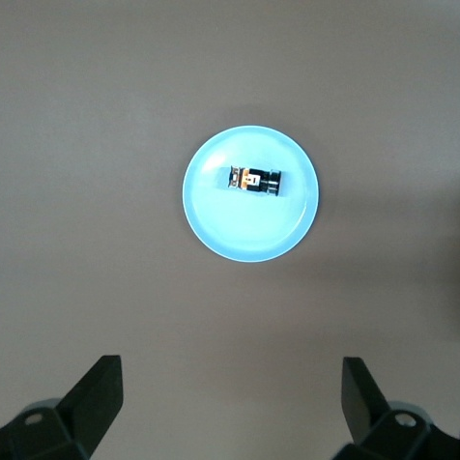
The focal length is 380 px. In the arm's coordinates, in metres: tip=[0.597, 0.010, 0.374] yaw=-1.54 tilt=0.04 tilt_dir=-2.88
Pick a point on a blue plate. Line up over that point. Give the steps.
Blue plate: at (244, 226)
Spot straight below the gripper: (245, 245)
Error right in the image: about 0.000 m
Error up in the image: about 0.028 m
Image right, in the arm's axes = (cos(yaw), sin(yaw)) = (cos(-1.54), sin(-1.54)) = (0.031, -1.000)
Image up, in the arm's axes = (-sin(yaw), cos(yaw)) = (1.000, 0.031)
Move = error right * image right + error up * image up = 0.000 * (0.031, -1.000) + 0.028 * (1.000, 0.031) = (0.028, 0.001) m
Target = tip + move = (0.597, 0.010) + (0.028, 0.001) = (0.625, 0.011) m
Length of the move = sqrt(0.028^2 + 0.001^2) = 0.028 m
Lined up to begin with (within 0.02 m)? 0.028 >= 0.02, so no
